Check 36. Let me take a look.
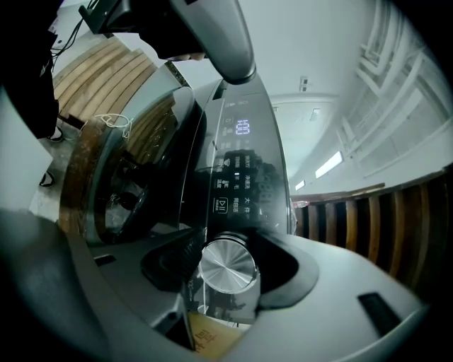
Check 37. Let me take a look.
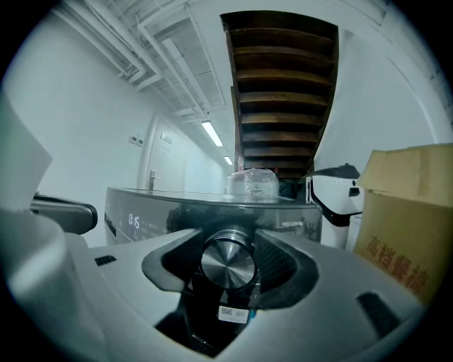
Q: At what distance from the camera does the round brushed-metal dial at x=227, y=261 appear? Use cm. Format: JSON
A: {"estimate_cm": 8.4}
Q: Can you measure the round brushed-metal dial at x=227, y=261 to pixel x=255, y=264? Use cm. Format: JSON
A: {"estimate_cm": 2.6}
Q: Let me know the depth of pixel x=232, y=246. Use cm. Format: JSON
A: {"estimate_cm": 8.7}
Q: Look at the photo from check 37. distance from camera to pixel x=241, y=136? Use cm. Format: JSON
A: {"estimate_cm": 146.1}
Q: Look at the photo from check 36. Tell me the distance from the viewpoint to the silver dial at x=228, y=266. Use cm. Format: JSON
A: {"estimate_cm": 8.5}
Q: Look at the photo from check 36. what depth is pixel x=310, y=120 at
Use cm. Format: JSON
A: {"estimate_cm": 138.2}
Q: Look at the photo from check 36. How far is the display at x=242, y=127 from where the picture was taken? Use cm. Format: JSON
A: {"estimate_cm": 15.3}
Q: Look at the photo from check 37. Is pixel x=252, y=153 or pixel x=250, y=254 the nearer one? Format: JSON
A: {"estimate": "pixel x=250, y=254"}
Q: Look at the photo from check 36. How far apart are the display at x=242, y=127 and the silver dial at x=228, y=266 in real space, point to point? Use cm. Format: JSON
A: {"estimate_cm": 17.6}
